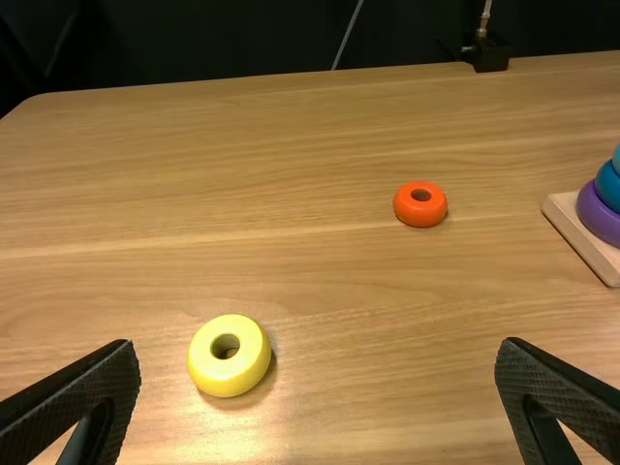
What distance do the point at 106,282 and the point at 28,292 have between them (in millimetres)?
57

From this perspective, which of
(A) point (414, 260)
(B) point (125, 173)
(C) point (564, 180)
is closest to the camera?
(A) point (414, 260)

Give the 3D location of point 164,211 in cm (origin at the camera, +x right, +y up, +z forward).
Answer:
(-13.5, 1.7, 34.3)

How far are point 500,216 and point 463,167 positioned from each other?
75 millimetres

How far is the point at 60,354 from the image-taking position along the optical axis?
24.1 centimetres

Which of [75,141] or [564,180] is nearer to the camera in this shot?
[564,180]

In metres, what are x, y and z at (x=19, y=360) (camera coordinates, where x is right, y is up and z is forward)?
(-0.187, -0.083, 0.239)

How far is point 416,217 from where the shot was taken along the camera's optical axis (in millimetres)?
300

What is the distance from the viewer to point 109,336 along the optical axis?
0.249 meters

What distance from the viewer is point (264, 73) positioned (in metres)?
0.639

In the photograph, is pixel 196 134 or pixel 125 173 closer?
pixel 125 173

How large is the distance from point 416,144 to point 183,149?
10.05 inches

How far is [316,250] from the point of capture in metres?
0.297

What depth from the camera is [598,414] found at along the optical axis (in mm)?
59

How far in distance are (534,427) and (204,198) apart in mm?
326

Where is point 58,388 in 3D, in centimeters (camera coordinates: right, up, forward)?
(-4.4, -2.7, 6.4)

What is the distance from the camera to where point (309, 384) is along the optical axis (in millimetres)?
217

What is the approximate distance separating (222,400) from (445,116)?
1.275ft

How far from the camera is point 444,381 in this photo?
8.42 inches

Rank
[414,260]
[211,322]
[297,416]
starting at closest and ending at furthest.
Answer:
[297,416] < [211,322] < [414,260]

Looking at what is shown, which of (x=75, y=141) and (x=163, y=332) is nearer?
(x=163, y=332)

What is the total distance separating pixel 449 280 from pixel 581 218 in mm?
109

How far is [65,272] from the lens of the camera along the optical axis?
0.294 metres
